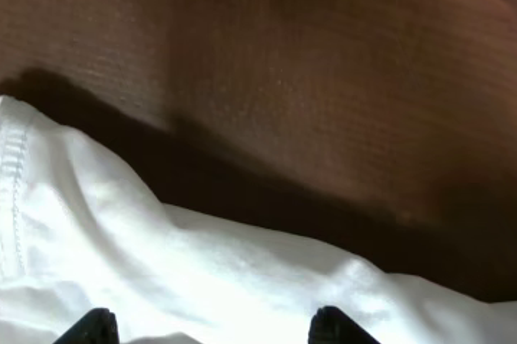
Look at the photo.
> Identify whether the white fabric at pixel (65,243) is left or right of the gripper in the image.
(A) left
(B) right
A
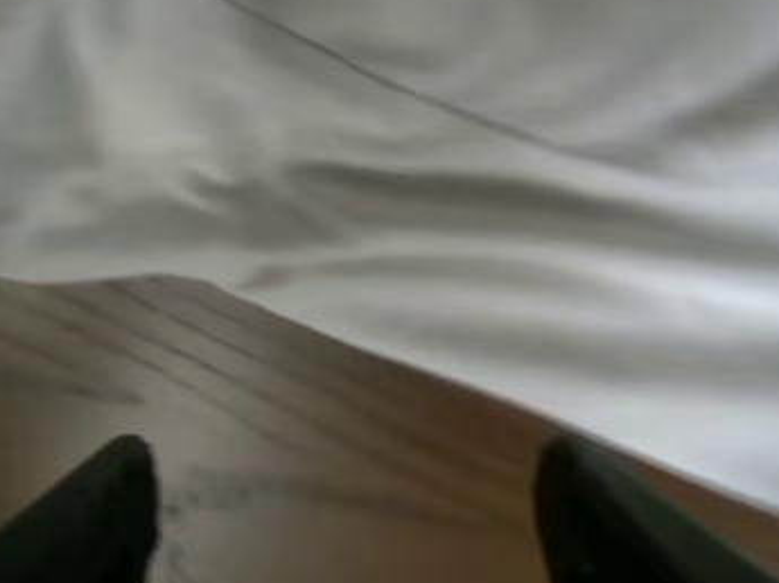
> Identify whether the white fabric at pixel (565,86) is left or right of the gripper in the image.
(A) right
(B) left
A
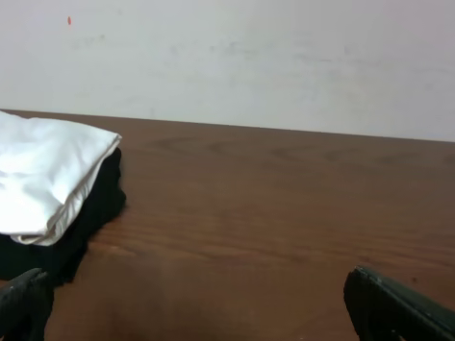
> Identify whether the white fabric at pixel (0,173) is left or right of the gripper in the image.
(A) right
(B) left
B
